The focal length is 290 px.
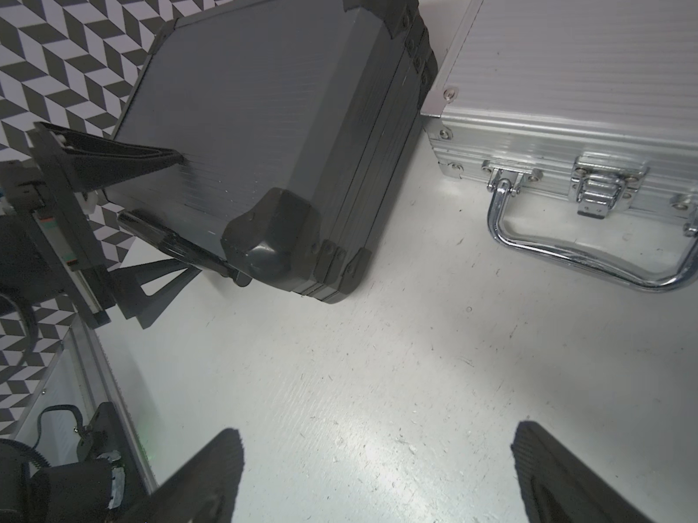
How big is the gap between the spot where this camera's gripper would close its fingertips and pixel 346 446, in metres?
0.136

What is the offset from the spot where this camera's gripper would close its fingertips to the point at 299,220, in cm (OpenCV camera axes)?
(-3.2, -7.5, 7.6)

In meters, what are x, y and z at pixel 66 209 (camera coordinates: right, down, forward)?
(-0.175, -0.030, 0.180)

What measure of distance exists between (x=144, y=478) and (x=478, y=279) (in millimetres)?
362

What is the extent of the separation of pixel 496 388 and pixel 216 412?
24.2 centimetres

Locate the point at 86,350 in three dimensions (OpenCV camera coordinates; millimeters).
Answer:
(-384, 121, 421)

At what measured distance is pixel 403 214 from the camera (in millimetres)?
240

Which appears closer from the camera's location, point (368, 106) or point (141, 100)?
point (368, 106)

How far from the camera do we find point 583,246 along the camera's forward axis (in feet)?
0.587

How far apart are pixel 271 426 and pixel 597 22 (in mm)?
321

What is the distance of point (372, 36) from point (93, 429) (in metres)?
0.476

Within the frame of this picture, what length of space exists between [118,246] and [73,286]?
31.9 cm

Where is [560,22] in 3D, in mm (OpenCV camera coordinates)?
(114, -120, 161)

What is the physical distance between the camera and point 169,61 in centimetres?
31.5

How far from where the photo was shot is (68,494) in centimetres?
25.8

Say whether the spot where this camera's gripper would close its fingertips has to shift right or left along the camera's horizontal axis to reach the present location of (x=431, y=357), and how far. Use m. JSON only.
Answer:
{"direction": "right", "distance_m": 0.053}

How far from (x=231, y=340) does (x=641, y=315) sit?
1.010 ft

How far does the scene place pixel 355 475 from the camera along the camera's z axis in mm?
200

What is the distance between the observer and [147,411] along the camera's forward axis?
0.319m

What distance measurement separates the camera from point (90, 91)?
387 millimetres

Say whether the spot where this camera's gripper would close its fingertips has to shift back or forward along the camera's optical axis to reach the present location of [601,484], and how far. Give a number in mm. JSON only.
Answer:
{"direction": "back", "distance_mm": 25}

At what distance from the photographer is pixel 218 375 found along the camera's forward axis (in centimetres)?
28.5

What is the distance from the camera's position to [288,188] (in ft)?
0.554

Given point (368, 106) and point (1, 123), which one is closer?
point (368, 106)

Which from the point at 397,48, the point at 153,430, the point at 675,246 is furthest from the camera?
the point at 153,430

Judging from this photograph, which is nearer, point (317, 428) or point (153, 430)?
point (317, 428)

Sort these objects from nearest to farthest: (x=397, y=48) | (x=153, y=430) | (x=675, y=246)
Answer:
(x=675, y=246), (x=397, y=48), (x=153, y=430)
